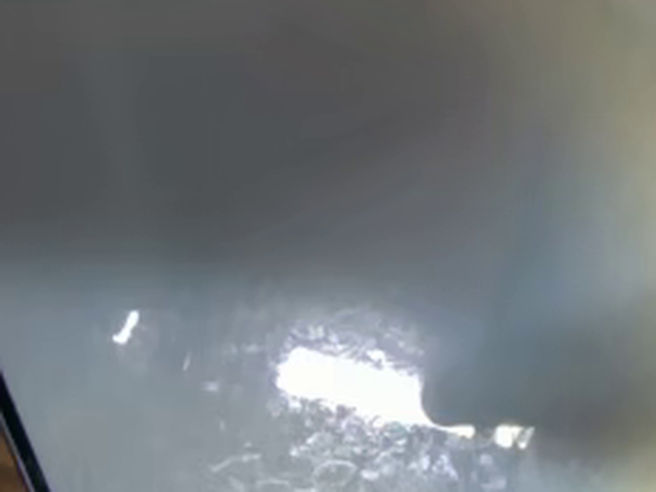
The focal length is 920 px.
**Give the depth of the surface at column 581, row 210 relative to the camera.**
~75 millimeters

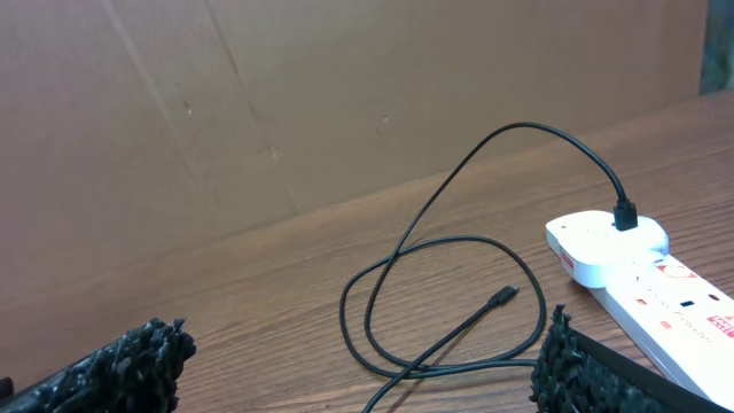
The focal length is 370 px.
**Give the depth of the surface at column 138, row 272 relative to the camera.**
~659 millimeters

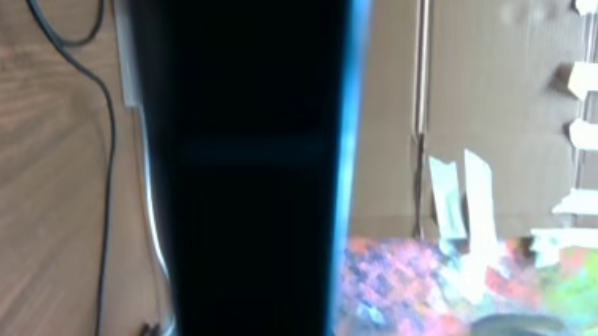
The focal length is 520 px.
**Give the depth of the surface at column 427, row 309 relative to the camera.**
~1122 millimeters

